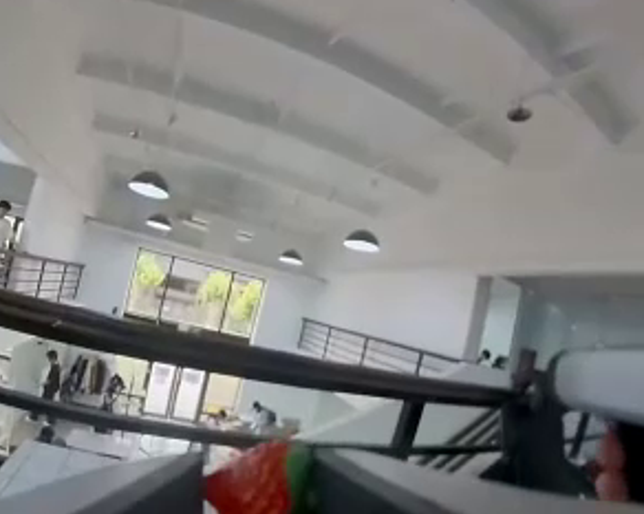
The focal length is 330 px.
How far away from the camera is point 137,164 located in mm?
5598

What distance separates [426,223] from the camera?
5547 mm

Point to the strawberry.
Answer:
(259, 497)

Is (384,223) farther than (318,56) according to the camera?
Yes

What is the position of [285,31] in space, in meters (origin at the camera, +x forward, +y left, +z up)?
(2.921, 0.267, 2.182)

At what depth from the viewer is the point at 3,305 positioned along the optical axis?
0.49 m

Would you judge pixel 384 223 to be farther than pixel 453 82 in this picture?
Yes

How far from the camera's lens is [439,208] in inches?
211.87

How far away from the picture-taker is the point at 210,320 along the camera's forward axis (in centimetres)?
630.0

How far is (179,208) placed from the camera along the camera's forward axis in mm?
6205

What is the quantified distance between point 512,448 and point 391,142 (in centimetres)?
442.7

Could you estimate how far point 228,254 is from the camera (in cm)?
652.8

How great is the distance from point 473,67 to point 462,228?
7.918ft

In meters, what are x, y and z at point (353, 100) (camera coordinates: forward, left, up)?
(3.949, -0.431, 1.899)

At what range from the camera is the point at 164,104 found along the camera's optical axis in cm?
415.0

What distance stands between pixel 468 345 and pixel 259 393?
4500 millimetres

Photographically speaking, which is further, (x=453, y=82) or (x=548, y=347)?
(x=548, y=347)

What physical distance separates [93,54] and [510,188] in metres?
5.68
